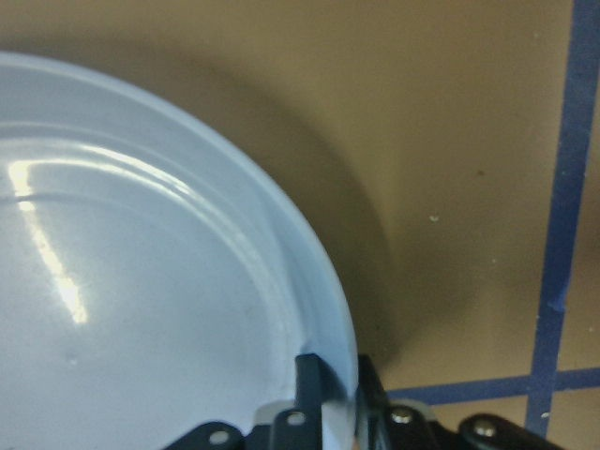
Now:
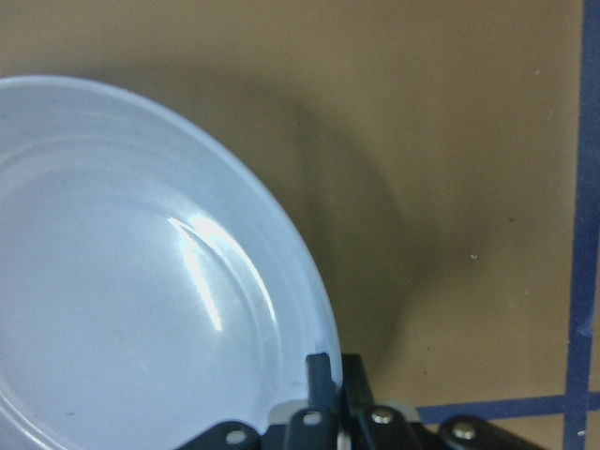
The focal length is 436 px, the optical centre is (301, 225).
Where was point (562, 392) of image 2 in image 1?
[528, 372]
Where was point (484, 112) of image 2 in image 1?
[453, 31]
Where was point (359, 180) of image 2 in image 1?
[293, 121]
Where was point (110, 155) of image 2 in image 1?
out of view
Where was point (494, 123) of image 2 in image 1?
[466, 47]
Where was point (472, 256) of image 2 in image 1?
[433, 218]
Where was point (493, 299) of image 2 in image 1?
[456, 270]
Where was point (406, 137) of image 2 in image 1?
[354, 63]
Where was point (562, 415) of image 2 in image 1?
[525, 397]
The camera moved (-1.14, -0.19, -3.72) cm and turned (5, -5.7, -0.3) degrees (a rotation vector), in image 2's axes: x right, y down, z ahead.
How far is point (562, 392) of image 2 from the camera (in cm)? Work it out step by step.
Same point in image 1: (528, 372)
Lens distortion: small
With the camera's turn undone = (528, 372) rotated by (-5, 5.7, 0.3) degrees = (595, 428)
Disparity in y = 428 - 392 = 36 px
Pixels from centre = 428 - 225 = 203 px
Depth = (focal length * move down - pixels from centre * move ahead) / disparity = (436 * (-0.19) - 203 * (-3.72)) / 36 = (-82.84 - (-755.16)) / 36 = 672.32 / 36 = 18.7 cm
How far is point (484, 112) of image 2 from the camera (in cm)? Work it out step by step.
Same point in image 1: (453, 31)
Lens distortion: small
With the camera's turn undone = (453, 31) rotated by (-5, 5.7, 0.3) degrees = (498, 69)
Disparity in y = 69 - 112 = -43 px
Pixels from centre = 69 - 225 = -156 px
Depth = (focal length * move down - pixels from centre * move ahead) / disparity = (436 * (-0.19) - (-156) * (-3.72)) / (-43) = (-82.84 - 580.32) / (-43) = -663.16 / (-43) = 15.4 cm
